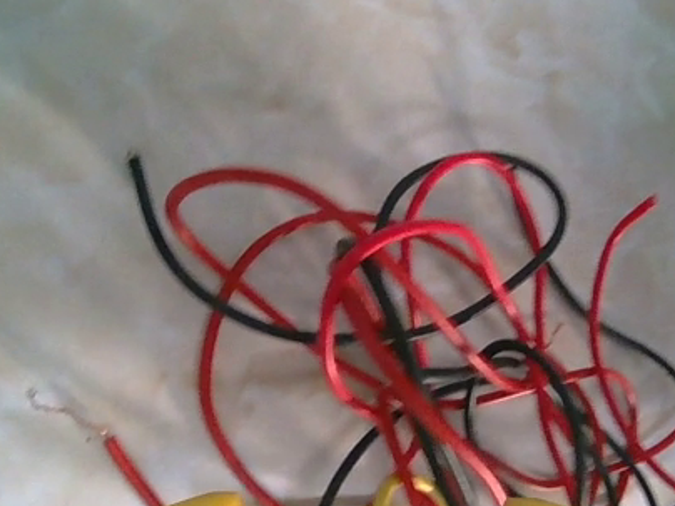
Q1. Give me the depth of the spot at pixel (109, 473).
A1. It's roughly 6.3 inches from the lens.

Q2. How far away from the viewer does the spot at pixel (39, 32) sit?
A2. Estimated at 6.4 inches.

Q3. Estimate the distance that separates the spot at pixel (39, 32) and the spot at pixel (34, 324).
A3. About 2.7 inches.

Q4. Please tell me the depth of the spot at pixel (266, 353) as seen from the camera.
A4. I'd say 7.0 inches.

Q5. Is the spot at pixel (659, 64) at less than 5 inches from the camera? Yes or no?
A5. no

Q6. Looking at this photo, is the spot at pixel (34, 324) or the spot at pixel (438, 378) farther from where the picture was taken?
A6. My answer is the spot at pixel (438, 378).

